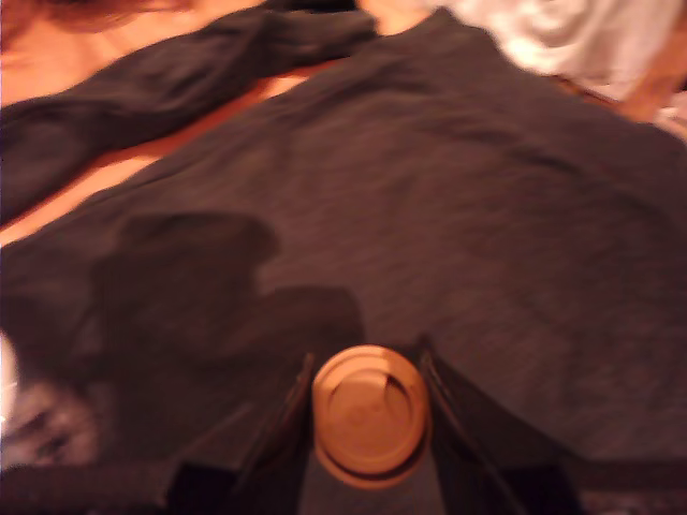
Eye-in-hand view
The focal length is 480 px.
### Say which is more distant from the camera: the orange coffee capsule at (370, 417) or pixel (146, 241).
pixel (146, 241)

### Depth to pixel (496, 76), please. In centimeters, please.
about 36.6cm

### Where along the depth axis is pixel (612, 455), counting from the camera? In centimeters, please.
about 23.3cm

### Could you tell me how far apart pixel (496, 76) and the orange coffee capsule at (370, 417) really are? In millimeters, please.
about 333mm

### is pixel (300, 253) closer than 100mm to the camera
nope

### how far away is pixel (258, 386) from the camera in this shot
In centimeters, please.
about 24.8cm

